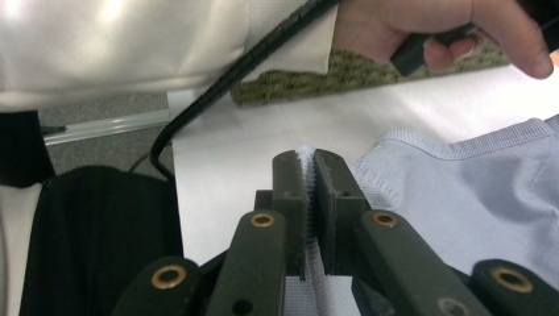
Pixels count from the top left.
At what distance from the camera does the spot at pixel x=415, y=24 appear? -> About 0.171 m.
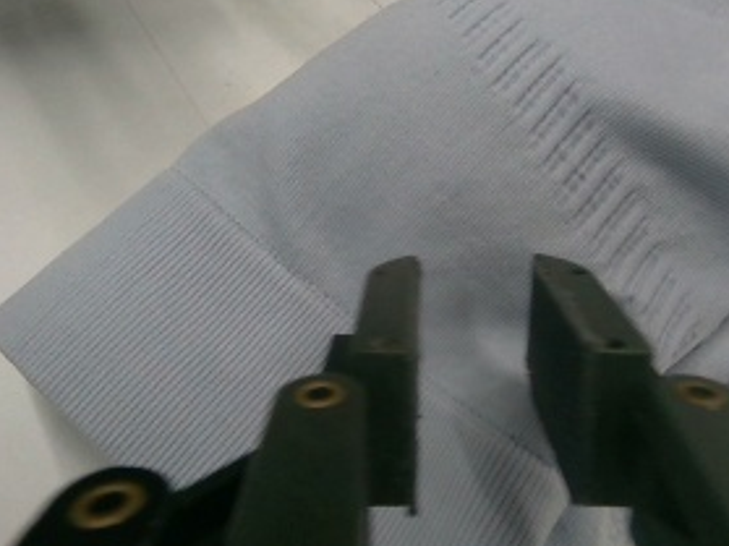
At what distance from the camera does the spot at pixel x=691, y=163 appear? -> About 0.118 m.
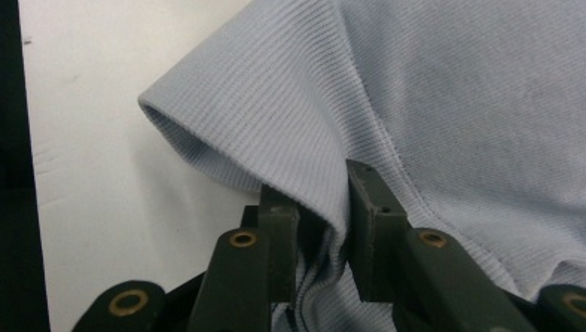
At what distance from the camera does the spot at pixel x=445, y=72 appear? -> About 0.075 m.
